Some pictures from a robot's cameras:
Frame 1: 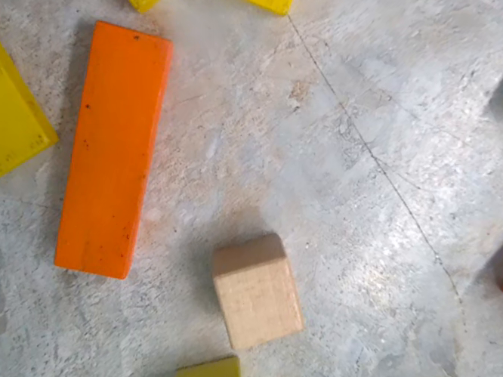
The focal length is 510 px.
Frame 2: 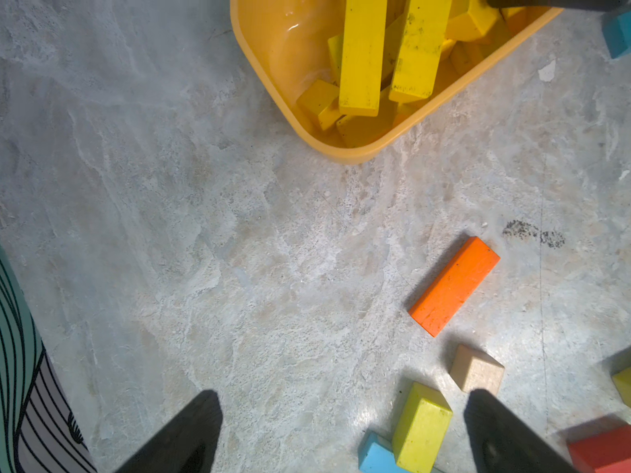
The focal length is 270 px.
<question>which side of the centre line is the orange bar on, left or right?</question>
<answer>right</answer>
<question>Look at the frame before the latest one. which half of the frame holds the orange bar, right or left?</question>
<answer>left</answer>
